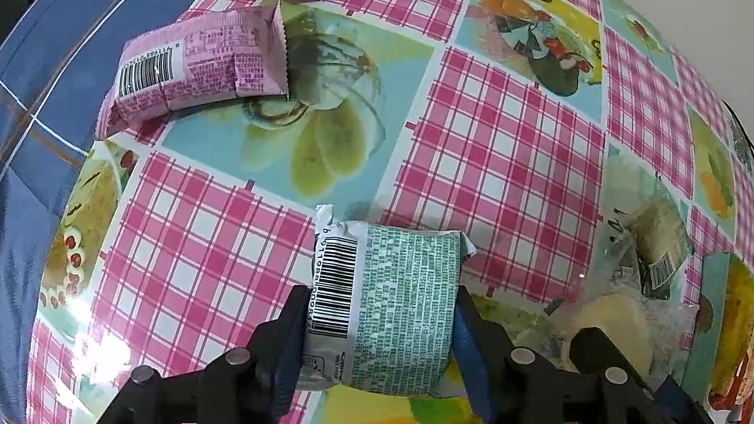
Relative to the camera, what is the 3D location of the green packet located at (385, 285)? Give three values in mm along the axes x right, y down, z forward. 3, 25, 107
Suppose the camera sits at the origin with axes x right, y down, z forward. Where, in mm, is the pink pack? -74, -68, 124
